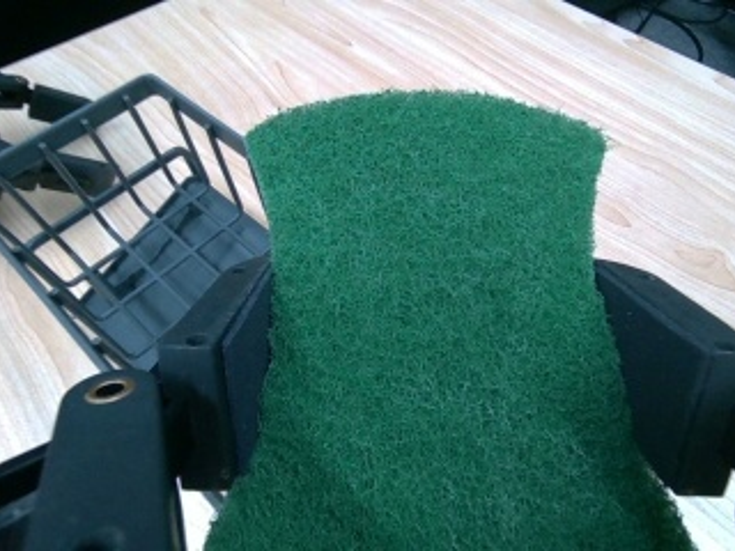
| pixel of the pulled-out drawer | not visible |
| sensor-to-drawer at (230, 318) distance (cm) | no drawer in this image |
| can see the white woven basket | no |
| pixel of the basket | (90, 244) |
